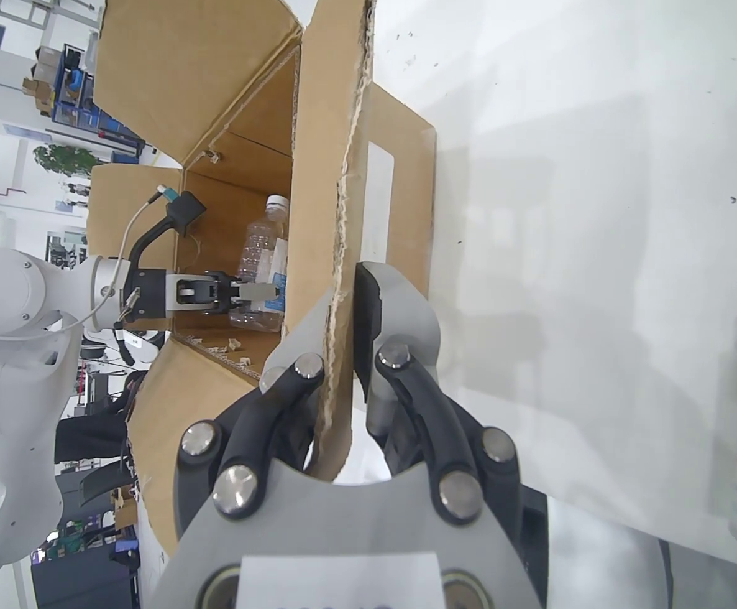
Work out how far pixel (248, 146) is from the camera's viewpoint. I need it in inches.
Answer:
12.5 in
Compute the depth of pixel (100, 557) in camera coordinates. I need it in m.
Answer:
4.036 m
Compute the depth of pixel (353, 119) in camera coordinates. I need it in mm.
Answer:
109 mm
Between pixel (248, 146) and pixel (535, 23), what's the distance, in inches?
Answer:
11.6 in
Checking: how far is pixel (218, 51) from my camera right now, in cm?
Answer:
21.0 cm
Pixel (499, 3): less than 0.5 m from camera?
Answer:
yep
